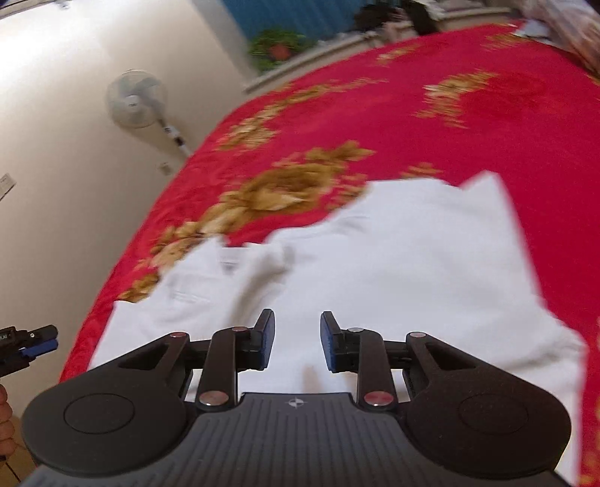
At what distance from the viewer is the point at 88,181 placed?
130.5cm

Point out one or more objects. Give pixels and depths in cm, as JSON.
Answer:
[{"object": "bedspread", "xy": [431, 123], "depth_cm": 39.2}]

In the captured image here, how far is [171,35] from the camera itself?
4.411 feet

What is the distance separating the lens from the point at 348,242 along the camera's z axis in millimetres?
273

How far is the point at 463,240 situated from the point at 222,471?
9.31 inches

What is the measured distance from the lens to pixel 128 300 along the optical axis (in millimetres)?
463

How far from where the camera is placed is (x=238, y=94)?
1722 millimetres

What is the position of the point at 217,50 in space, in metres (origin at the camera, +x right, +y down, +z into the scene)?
(-0.529, -1.337, 1.471)

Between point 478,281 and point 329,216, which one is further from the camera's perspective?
point 329,216

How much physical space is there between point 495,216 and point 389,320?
140 millimetres

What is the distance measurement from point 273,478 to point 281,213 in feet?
1.249

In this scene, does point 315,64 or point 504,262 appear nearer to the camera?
point 504,262

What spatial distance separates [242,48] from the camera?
1738mm

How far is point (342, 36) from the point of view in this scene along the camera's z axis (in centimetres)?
168.4

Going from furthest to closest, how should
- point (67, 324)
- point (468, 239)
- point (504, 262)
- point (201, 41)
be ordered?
point (201, 41) > point (67, 324) > point (468, 239) > point (504, 262)

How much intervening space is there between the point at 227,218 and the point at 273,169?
13.3cm

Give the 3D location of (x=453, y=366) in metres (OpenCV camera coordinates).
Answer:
(0.048, 0.035, 0.071)

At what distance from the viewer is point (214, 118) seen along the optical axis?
5.998ft
